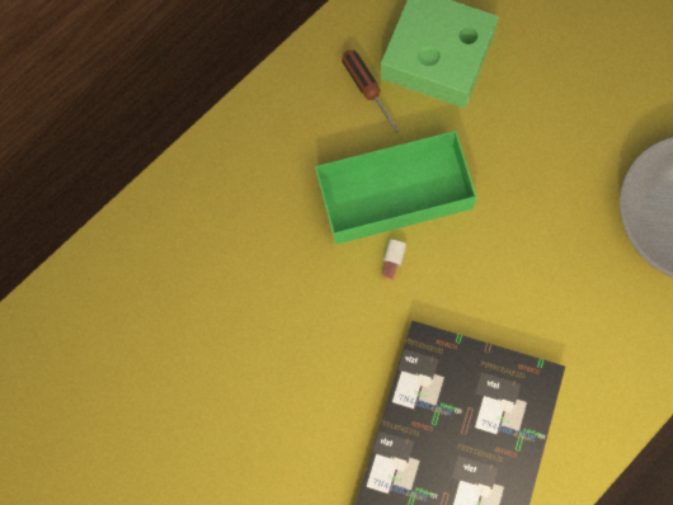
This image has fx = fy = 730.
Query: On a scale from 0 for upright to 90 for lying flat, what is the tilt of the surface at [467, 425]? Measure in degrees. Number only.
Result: 90
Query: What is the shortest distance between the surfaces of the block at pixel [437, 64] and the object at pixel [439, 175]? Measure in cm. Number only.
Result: 4.0
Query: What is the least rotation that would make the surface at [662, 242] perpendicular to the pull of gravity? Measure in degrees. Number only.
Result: 0
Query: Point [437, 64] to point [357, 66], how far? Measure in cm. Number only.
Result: 7.9
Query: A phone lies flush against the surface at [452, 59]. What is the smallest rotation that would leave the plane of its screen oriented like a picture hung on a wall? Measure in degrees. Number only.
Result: 90
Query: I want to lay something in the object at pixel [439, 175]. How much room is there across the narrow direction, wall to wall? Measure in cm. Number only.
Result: 6.6
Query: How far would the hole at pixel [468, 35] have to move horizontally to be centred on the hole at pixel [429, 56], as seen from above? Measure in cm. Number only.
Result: 4.4
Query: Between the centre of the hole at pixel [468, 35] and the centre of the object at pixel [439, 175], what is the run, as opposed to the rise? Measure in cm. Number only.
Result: 16.6
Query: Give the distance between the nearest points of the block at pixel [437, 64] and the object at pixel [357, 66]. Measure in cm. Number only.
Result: 0.8
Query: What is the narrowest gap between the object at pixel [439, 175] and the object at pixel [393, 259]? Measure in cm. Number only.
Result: 1.1
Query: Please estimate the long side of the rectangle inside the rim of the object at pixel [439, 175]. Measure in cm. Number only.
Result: 13.4
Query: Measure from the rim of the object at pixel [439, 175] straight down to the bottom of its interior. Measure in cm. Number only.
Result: 3.0
